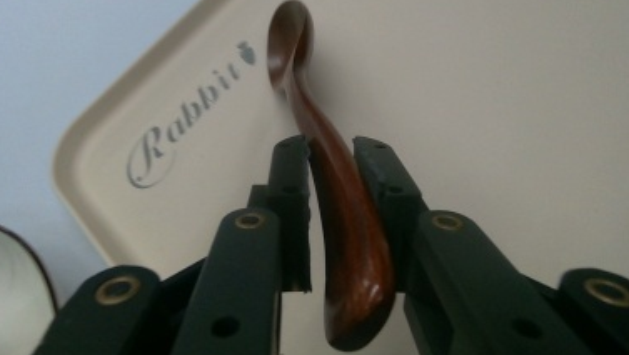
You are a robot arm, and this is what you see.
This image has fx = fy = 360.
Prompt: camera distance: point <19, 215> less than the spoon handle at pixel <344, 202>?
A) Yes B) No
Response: B

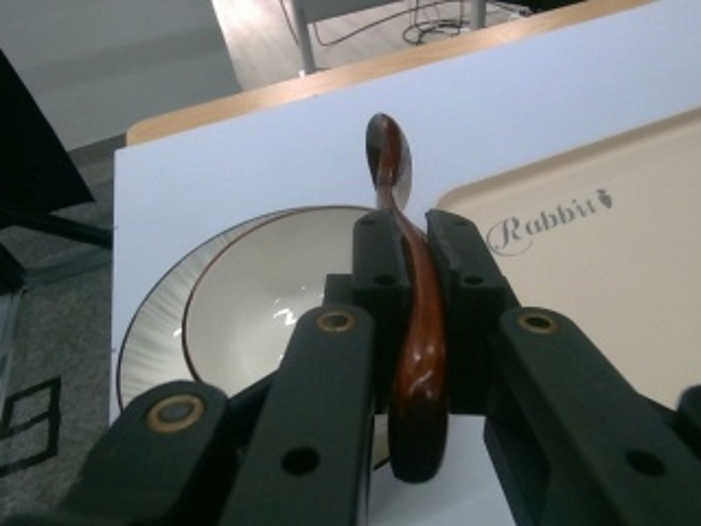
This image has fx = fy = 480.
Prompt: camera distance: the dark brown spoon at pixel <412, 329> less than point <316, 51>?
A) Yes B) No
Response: A

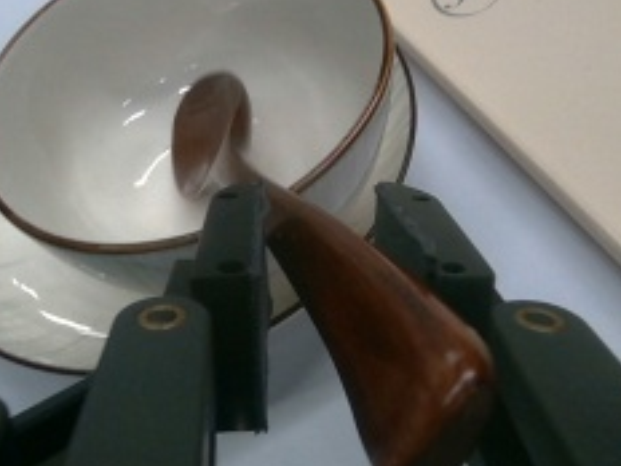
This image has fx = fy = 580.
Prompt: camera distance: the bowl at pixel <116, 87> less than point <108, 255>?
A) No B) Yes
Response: A

